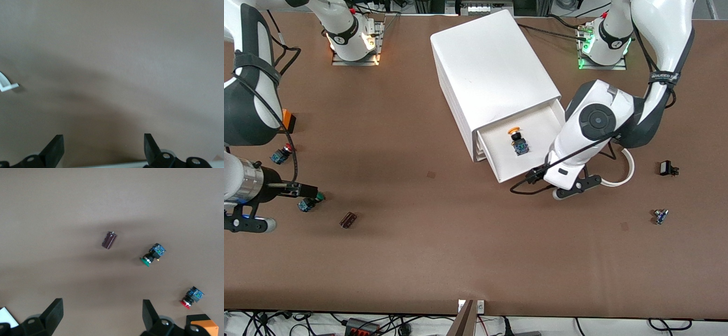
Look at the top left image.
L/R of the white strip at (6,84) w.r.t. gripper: Left.
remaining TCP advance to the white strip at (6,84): 14.6 centimeters.
